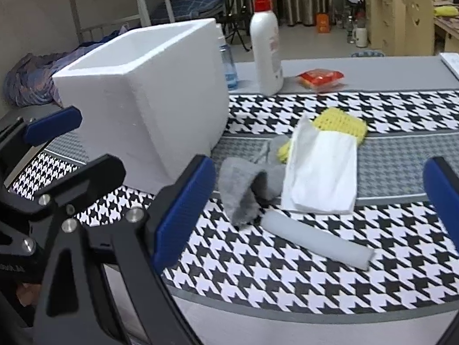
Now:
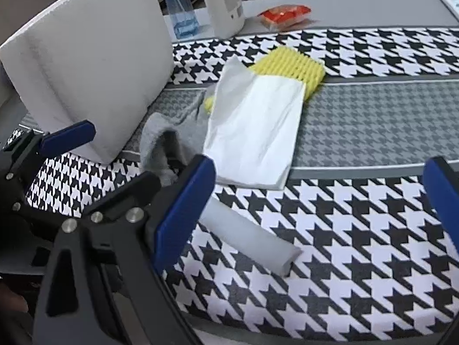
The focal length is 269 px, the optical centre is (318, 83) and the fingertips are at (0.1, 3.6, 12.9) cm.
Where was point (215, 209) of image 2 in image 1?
[301, 230]
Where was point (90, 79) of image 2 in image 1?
[175, 124]
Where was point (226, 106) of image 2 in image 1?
[302, 154]
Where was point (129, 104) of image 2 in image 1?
[200, 148]
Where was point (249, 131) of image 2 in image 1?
[321, 173]
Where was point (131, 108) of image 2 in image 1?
[200, 151]
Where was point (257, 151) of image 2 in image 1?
[329, 187]
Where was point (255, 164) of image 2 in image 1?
[329, 197]
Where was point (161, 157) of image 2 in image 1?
[250, 193]
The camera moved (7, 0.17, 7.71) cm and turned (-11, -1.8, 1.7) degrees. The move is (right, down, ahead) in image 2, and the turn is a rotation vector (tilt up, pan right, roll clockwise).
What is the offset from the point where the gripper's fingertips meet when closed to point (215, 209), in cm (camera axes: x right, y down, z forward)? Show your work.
In image 1: (301, 230)
Lens distortion: too large to triangulate
Depth by eye ≈ 16.2 cm
Right of the camera ≈ -7.2 cm
Down from the camera ≈ 8.7 cm
Offset = (right, down, depth) - fingertips = (-7.2, 8.7, 16.2) - (0.1, 3.6, 12.9) = (-7.3, 5.1, 3.3) cm
Would closing now pinch that exact spot? no
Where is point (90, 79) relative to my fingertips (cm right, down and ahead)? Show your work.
In image 1: (175, 124)
Lens distortion: too large to triangulate
Depth by eye ≈ 18.2 cm
Right of the camera ≈ -21.1 cm
Down from the camera ≈ -0.4 cm
Offset = (right, down, depth) - fingertips = (-21.1, -0.4, 18.2) - (0.1, 3.6, 12.9) = (-21.2, -4.0, 5.3) cm
Would closing now pinch that exact spot? no
